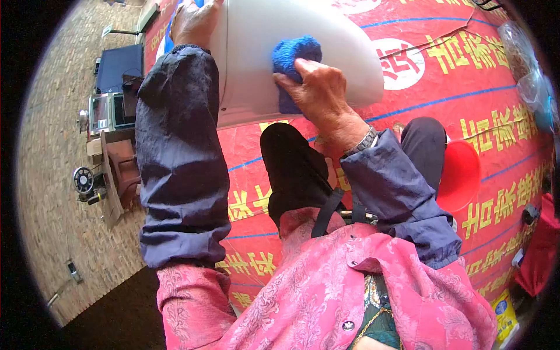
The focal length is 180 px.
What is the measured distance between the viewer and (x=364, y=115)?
32.88 inches

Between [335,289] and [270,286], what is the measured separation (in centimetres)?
7.4

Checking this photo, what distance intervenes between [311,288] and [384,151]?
0.180 meters

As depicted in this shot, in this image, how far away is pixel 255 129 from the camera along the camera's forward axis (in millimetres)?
1029

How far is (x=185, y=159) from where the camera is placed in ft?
0.553

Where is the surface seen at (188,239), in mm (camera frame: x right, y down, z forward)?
(-109, 66, 161)

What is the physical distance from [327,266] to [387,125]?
83.2 centimetres

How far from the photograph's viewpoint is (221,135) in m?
1.171

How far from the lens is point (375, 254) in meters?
0.209

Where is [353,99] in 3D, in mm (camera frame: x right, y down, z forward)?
(323, -408, 840)

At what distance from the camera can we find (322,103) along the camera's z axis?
8.50 inches

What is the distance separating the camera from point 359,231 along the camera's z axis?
270mm

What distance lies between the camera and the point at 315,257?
228 mm

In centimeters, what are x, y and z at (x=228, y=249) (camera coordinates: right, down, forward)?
(-53.2, 61.7, 137.6)

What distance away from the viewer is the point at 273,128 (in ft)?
1.763

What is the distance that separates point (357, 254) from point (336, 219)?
0.153 m
